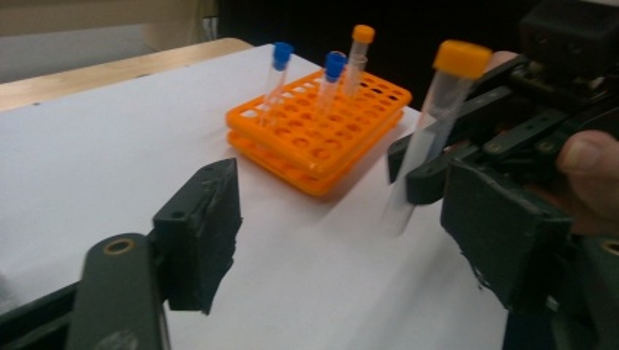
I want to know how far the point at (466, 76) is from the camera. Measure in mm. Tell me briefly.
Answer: I'd estimate 134 mm.
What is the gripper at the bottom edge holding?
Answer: Nothing, its jaws look open and empty.
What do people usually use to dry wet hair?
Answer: A towel or hair dryer.
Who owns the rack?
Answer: The photo can't show who owns it.
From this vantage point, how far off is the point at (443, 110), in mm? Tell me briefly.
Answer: Around 144 mm.
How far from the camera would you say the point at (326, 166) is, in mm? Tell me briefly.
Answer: 280 mm.
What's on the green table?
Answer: The tabletop is white, not green; a rack with tubes is on it.
